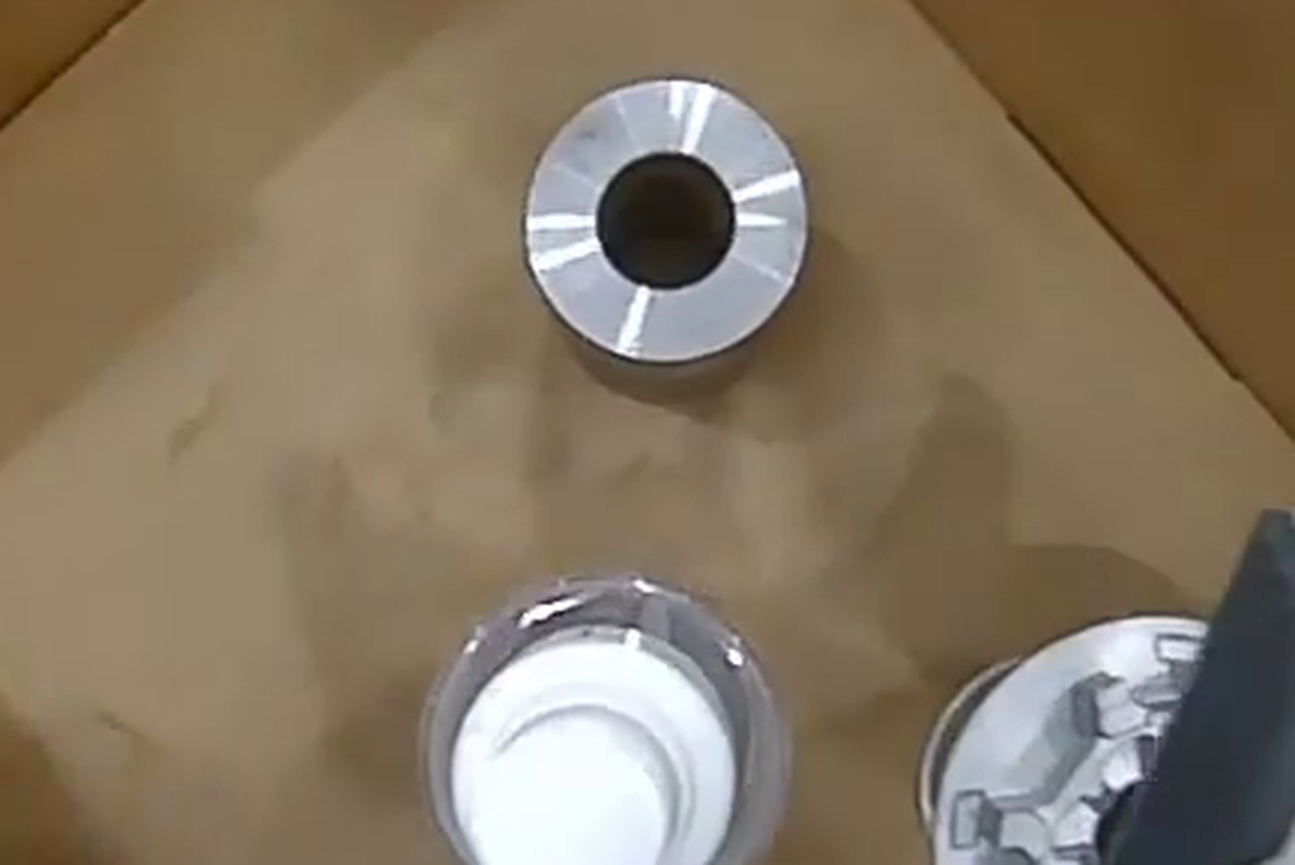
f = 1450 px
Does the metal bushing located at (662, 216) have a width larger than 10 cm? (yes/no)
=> no
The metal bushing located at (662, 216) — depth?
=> 21.4 cm
